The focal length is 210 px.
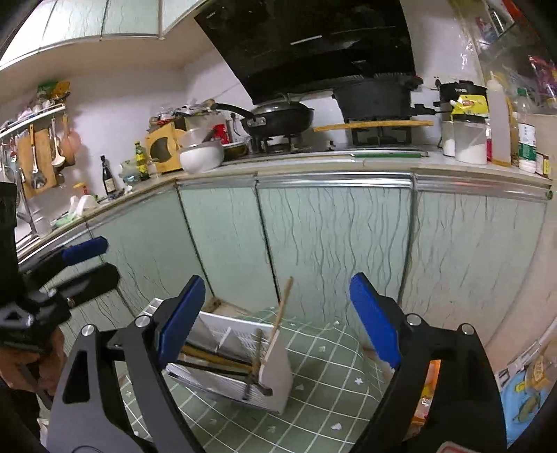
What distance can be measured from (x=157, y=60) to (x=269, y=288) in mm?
1684

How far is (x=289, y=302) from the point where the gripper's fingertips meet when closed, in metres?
0.725

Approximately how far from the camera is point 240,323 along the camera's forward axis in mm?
270

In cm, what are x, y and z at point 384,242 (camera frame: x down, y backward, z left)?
(5.0, -50.0, -27.9)

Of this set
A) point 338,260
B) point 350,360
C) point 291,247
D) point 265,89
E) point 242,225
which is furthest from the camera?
point 265,89

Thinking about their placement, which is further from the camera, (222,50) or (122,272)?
(222,50)

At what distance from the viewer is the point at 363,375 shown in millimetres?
303

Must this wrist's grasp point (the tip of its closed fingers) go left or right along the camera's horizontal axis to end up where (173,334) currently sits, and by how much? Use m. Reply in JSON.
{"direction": "left", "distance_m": 0.045}

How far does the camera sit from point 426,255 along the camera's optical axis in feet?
1.423

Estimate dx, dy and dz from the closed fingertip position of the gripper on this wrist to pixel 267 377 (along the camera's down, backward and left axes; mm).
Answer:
(146, -75, 12)

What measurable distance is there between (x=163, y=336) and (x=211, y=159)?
79.2 centimetres

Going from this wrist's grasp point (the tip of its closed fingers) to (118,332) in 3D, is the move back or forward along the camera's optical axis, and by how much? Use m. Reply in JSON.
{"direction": "back", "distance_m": 0.064}

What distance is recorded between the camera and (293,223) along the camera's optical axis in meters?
0.635

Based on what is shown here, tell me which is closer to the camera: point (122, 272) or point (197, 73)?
point (122, 272)

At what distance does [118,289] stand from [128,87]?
4.231ft

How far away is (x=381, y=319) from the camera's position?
79mm

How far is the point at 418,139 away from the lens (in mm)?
750

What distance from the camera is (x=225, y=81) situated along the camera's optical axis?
1.175 meters

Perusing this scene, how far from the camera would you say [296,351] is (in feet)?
1.277

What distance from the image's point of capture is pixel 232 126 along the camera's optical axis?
1282 mm

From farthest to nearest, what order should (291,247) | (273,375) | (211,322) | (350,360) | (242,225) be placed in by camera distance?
(242,225)
(291,247)
(350,360)
(211,322)
(273,375)

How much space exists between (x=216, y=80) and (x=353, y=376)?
165.9 cm

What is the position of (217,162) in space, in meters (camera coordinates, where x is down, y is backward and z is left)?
(-0.236, -0.804, 0.232)

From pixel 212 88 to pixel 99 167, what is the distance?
3.055 ft

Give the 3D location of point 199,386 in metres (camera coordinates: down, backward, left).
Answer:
(0.300, -0.287, 0.140)

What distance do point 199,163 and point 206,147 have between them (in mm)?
66
